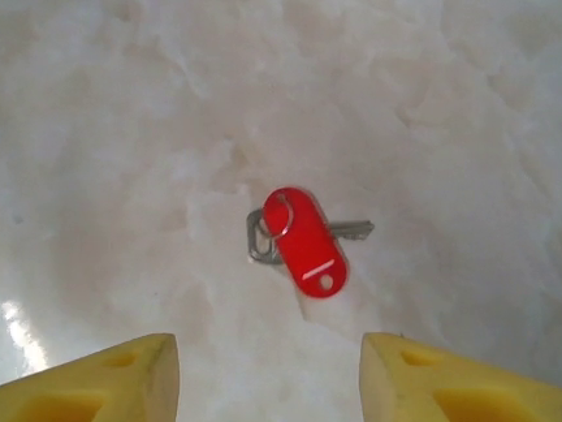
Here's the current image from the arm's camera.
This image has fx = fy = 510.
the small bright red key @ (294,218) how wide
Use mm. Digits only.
22
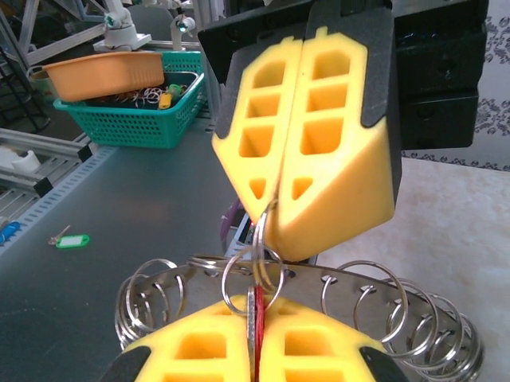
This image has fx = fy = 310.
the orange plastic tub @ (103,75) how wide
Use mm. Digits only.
71
